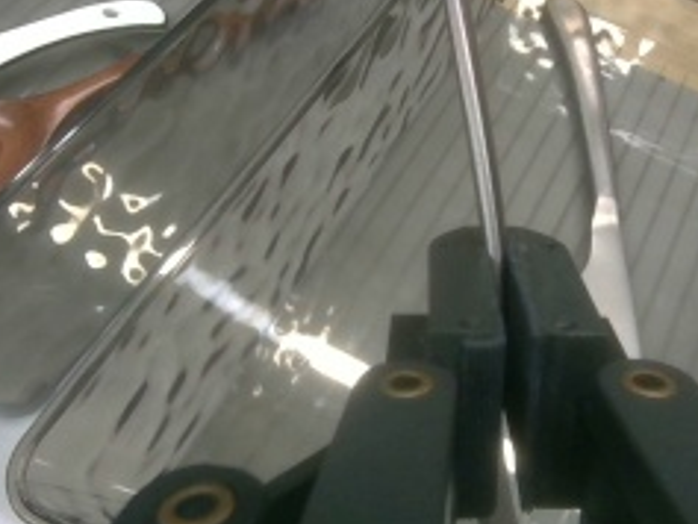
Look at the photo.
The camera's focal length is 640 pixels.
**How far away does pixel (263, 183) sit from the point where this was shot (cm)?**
Somewhere near 16.4 centimeters.

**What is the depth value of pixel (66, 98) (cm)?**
I'd say 24.4 centimeters.

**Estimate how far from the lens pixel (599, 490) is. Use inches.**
2.8 inches, roughly.

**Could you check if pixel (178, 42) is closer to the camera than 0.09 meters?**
no

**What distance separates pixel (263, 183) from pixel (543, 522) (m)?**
Roughly 0.128 meters.

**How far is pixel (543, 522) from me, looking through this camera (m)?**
I'd estimate 0.188 meters.

